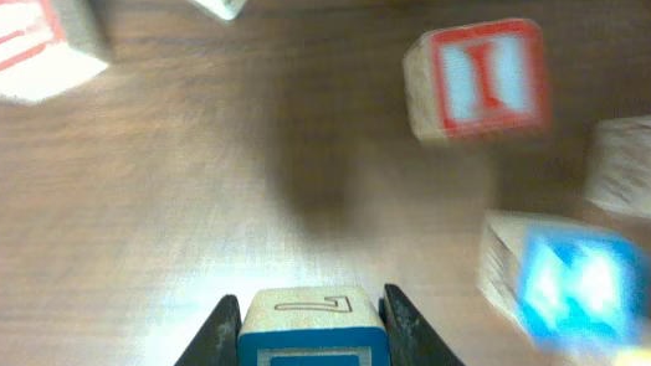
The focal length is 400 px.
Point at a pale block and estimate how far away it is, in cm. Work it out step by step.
Position in the image: (313, 351)
Opposite edges: (239, 346), (386, 346)
Size in the image = 386 - 239 = 147 px
Physical size: about 2.7 cm
Distance = focal length * physical size / size in the image = 400 * 2.7 / 147 = 7.3 cm
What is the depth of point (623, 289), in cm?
11.7
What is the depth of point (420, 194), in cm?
14.9
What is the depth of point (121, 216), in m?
0.154
